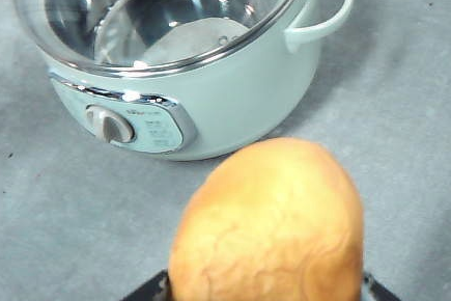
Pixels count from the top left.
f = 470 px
If the hand sits mid-frame, which side of it, left or right, has less room to spare because of the knob?
left
Which one, the orange-brown potato or the lid, is not the rightmost of the two?
the lid
If the orange-brown potato tows the knob behind it, which way is the pair heading in the image, left or right?
right
Moving at the same steady speed straight from the camera, which could the gripper reach first, the knob or the orange-brown potato?
the orange-brown potato
